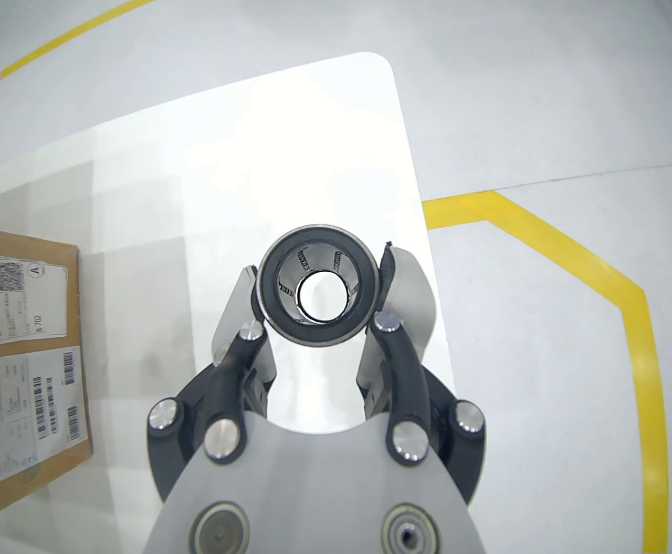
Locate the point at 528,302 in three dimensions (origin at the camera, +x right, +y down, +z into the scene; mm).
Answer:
(646, 110, 766)

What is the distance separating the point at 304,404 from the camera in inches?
8.88

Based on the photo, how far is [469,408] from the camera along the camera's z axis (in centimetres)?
7.1

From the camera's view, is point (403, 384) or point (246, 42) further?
point (246, 42)

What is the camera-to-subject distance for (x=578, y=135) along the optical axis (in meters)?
0.806

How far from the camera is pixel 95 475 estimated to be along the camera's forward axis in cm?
24.2

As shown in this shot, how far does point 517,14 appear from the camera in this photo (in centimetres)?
87.7

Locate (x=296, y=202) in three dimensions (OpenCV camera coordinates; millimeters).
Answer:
(-31, -64, 245)

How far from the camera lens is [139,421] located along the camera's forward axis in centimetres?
24.2

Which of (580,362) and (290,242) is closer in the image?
(290,242)

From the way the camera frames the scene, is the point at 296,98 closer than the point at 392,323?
No

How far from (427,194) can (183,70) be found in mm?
1186

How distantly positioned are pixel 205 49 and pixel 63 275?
1.301 metres

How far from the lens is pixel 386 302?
0.090 meters

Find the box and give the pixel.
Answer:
(31, 247)

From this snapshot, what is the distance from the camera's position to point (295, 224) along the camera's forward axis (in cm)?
24.3

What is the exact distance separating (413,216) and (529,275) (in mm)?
799

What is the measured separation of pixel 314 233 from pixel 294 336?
0.043 m
